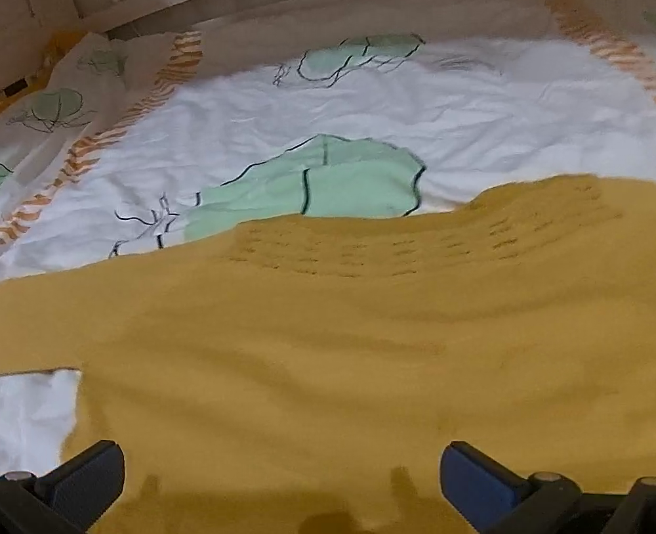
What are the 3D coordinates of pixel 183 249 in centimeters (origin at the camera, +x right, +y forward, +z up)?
(-11.1, 36.8, 1.5)

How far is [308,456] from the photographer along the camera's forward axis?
192 mm

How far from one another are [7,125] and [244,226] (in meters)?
0.69

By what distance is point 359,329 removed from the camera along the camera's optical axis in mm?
248

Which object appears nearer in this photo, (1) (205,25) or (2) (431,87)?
(2) (431,87)

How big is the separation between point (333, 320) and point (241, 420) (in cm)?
7.4

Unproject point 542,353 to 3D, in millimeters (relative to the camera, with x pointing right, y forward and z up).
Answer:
(98, 204, -36)

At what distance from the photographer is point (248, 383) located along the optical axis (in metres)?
0.23

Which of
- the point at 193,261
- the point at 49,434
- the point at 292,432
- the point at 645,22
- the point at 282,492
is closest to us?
the point at 282,492

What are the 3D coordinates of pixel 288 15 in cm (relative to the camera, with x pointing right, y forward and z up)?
(-7.4, 98.2, 56.0)

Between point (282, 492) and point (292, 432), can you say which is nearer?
point (282, 492)

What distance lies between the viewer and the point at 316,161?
466 millimetres

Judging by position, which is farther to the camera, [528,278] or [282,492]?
[528,278]

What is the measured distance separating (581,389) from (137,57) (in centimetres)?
113.7

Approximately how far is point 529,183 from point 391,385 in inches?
7.58

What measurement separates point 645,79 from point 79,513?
65.3 centimetres

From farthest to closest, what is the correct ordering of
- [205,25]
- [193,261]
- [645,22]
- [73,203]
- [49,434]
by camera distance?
[205,25] → [645,22] → [73,203] → [193,261] → [49,434]

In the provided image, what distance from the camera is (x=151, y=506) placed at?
183 mm

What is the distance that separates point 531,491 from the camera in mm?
86

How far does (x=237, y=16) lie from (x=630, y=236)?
1.08 meters

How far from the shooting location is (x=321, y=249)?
321 mm

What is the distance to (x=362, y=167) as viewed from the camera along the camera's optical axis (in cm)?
38.4

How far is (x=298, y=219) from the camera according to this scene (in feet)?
1.20
